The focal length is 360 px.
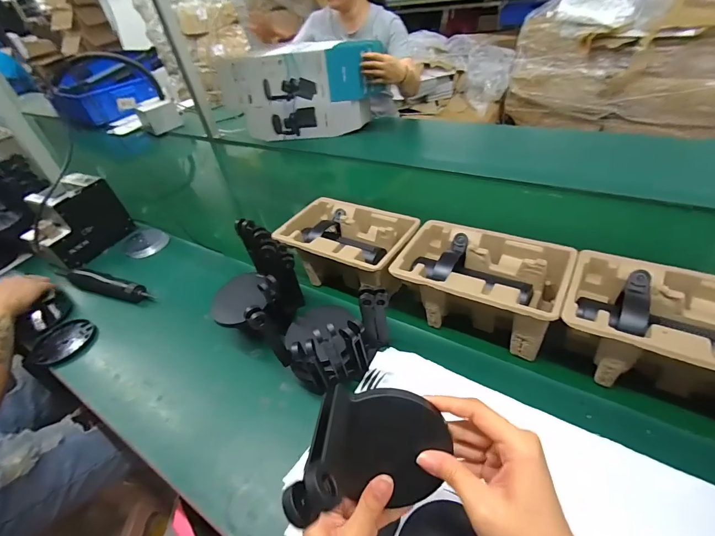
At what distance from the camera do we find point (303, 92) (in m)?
1.157

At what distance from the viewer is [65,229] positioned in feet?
2.663

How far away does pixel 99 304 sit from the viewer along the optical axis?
0.724 m

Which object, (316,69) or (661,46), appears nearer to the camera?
(316,69)

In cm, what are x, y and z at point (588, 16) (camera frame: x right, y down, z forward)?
(94.0, -102.3, 147.9)

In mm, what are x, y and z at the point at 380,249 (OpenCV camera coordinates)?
(39, -31, 602)

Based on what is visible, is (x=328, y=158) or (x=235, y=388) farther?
(x=328, y=158)

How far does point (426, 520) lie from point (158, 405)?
0.402 meters

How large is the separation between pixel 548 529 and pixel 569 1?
198.8 cm

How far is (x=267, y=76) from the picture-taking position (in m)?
1.144

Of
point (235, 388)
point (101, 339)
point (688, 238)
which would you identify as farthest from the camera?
point (688, 238)

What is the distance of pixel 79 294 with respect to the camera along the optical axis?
76.2 centimetres

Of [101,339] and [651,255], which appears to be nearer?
[101,339]

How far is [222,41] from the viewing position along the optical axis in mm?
2059

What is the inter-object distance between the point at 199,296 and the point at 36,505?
46.8cm

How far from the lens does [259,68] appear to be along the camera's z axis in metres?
1.134

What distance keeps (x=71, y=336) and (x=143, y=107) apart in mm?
1120

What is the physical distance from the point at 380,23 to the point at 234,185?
813mm

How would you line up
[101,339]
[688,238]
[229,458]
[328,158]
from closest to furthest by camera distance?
[229,458] → [101,339] → [688,238] → [328,158]

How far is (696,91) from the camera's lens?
151.1cm

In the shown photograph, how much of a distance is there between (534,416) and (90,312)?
78.4cm

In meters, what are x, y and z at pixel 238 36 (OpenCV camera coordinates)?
(-0.665, -1.291, 2.027)

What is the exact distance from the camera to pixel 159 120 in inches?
58.50
